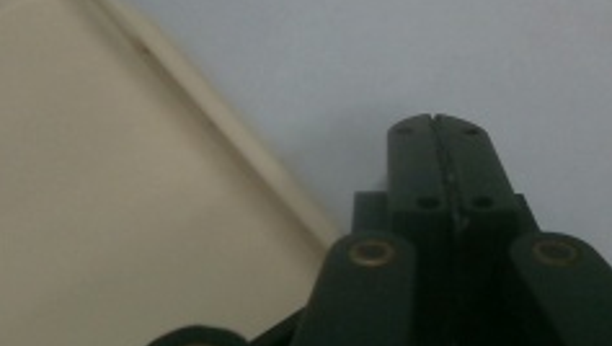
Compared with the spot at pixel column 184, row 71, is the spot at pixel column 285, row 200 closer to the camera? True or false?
True

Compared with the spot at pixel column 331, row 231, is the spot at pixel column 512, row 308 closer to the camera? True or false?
True

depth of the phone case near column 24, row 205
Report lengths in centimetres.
Around 8.6 cm

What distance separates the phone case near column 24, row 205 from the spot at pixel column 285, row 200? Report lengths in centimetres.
Around 3.7 cm

